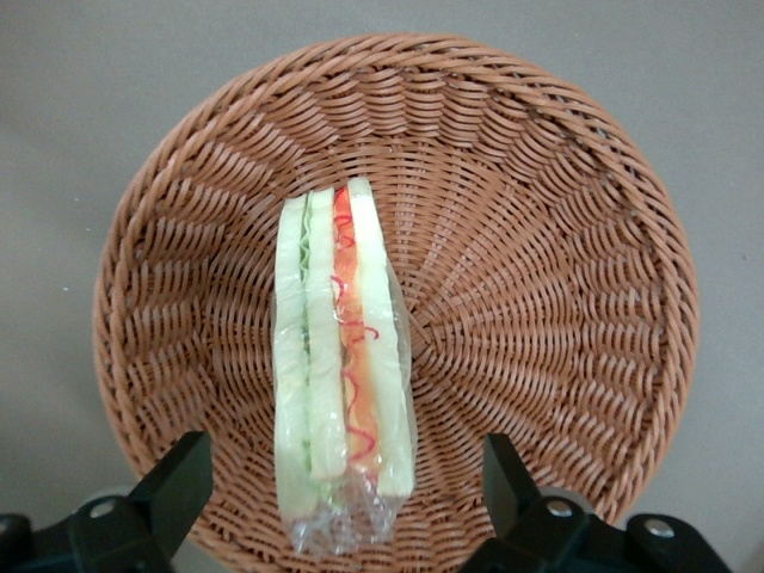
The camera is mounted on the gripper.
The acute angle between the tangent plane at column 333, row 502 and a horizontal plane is 15 deg.
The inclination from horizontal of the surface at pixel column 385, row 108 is 63 deg.
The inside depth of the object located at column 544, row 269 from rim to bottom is 4.6 cm.
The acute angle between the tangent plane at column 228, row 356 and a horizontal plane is 3 deg.
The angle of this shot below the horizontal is 80 deg.
